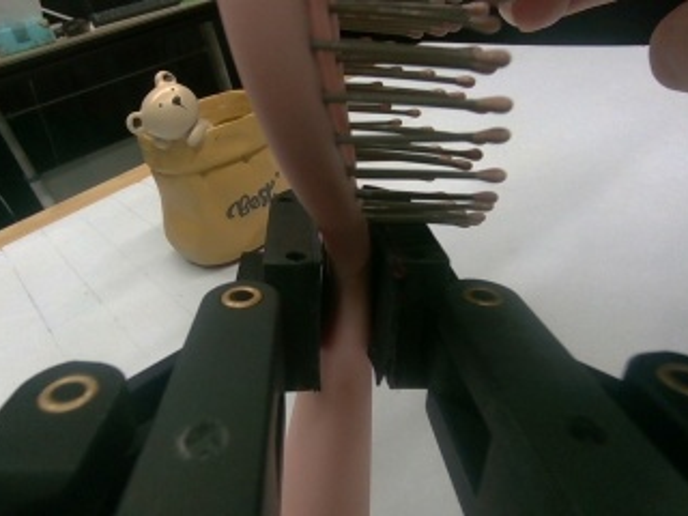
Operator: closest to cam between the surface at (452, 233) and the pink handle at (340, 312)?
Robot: the pink handle at (340, 312)
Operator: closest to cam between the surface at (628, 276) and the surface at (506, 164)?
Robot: the surface at (628, 276)
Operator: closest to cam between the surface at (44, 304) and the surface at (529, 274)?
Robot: the surface at (529, 274)
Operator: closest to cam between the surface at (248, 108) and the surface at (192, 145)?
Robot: the surface at (192, 145)
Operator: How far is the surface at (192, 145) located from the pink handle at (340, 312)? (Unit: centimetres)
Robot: 16.4 cm
